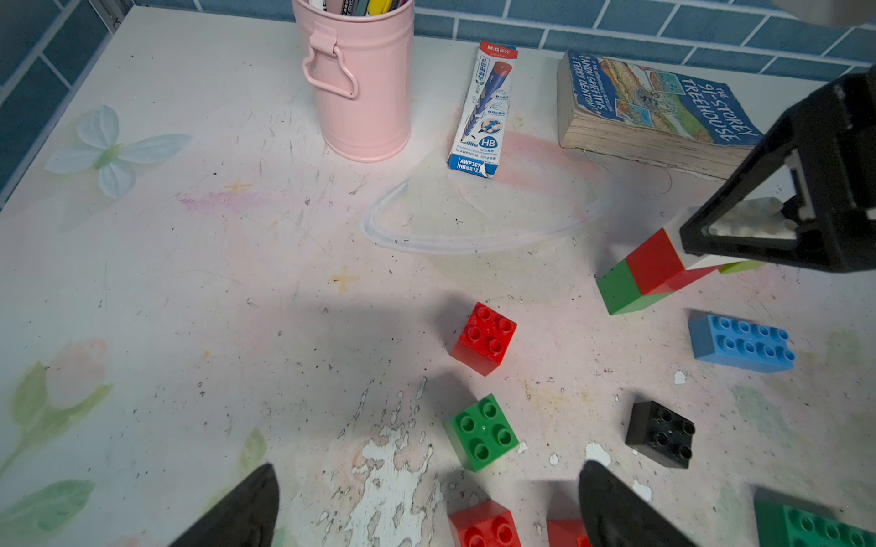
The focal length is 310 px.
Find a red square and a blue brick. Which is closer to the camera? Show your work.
Red square: at (488, 331), depth ~ 21.3 cm
Blue brick: at (731, 343), depth ~ 24.2 cm
Comparison: 21.3 < 24.2
Answer: red square
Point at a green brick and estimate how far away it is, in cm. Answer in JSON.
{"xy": [482, 436], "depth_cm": 18.7}
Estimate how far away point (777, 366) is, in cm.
24.1
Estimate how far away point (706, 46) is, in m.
0.436
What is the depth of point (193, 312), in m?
0.245
